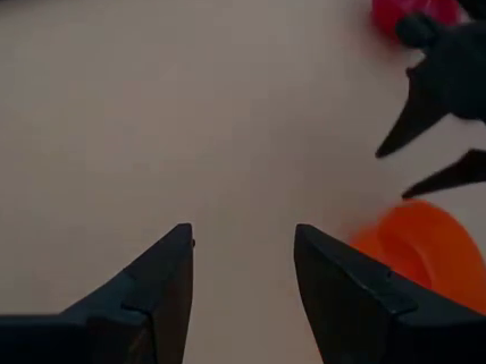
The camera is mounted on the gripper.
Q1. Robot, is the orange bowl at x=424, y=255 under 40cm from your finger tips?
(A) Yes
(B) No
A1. (A)

